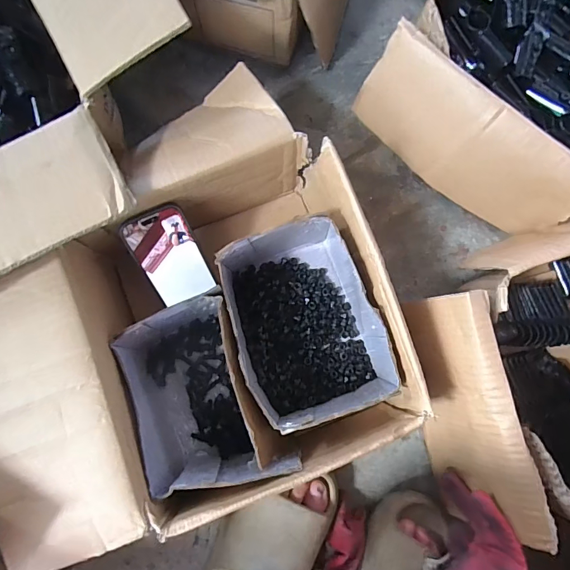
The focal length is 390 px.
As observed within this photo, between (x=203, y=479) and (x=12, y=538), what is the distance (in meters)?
0.18

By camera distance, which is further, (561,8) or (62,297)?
(561,8)

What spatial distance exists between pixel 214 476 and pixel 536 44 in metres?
0.61

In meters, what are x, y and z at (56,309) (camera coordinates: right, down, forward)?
(-0.221, 0.024, 0.380)

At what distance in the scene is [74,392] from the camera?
0.37 m

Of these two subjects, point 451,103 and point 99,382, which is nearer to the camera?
point 99,382

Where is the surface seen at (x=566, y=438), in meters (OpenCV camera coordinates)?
(0.348, 0.190, 0.483)

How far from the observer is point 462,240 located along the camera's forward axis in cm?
55.0

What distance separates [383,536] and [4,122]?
2.157ft

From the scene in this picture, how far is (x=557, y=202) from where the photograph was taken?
471mm

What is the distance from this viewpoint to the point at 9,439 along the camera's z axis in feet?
1.24

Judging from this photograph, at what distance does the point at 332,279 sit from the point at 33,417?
1.187 ft

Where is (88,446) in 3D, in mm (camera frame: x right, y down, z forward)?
(-185, 152, 367)

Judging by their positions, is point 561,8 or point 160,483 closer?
point 160,483

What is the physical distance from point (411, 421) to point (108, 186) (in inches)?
14.74

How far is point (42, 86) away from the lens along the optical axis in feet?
1.62

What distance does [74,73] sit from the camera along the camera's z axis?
16.41 inches

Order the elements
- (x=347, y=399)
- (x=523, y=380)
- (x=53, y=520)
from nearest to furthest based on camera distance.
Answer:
(x=53, y=520)
(x=347, y=399)
(x=523, y=380)

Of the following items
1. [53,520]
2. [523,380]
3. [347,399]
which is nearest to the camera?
[53,520]

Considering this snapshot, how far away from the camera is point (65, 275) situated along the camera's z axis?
38.6 centimetres

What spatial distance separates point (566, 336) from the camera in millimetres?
488

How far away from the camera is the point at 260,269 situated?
515mm

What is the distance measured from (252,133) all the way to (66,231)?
0.690 feet
